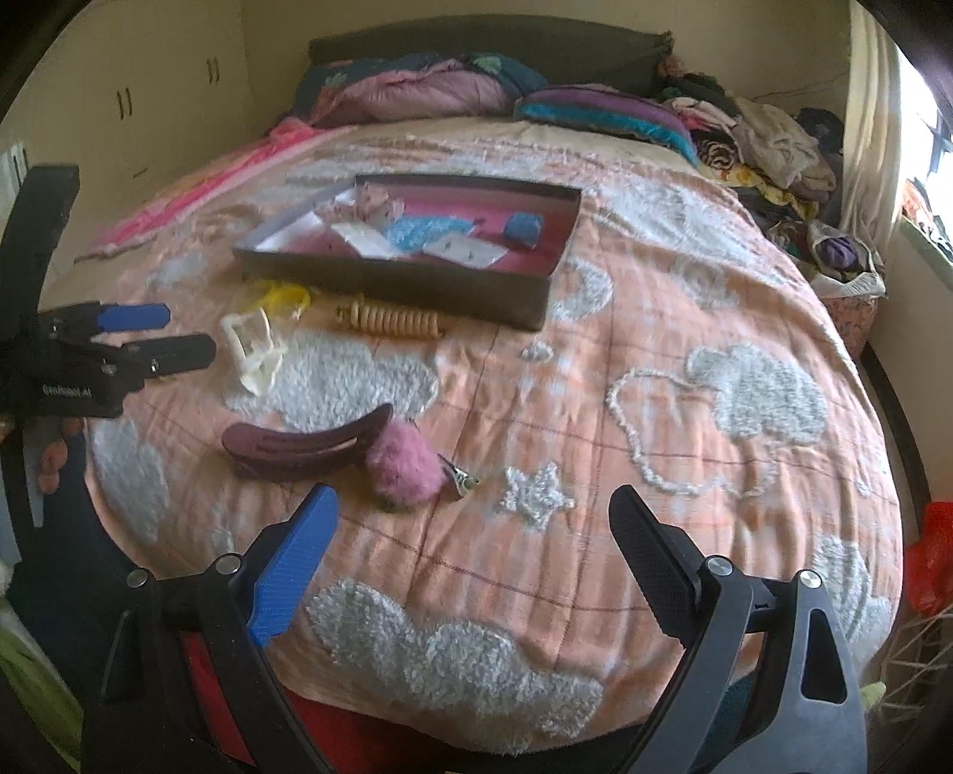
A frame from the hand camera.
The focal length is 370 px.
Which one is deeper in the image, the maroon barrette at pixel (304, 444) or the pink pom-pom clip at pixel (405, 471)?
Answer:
I think the maroon barrette.
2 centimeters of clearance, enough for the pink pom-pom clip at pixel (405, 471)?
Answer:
no
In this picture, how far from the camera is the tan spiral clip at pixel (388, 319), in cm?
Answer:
Around 24.1 centimeters.
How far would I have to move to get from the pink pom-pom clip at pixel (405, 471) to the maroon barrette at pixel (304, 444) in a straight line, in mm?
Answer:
Around 67 millimeters, point to point.
